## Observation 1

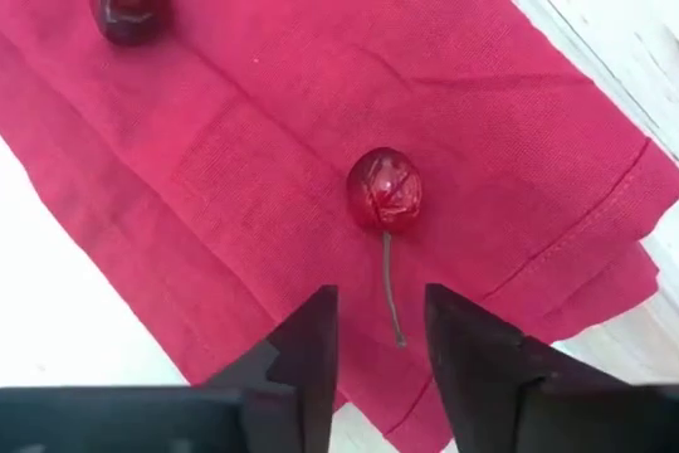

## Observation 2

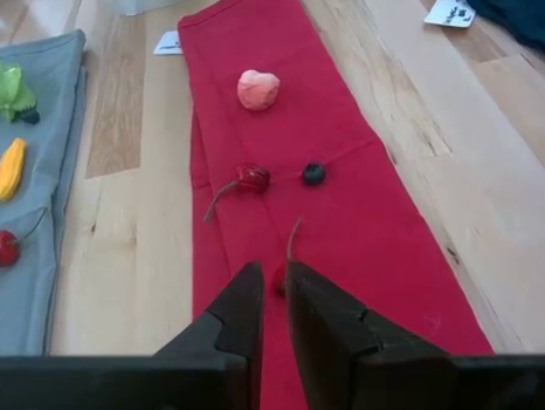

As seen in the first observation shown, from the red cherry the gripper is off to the right.
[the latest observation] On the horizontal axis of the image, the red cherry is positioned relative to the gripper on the left.
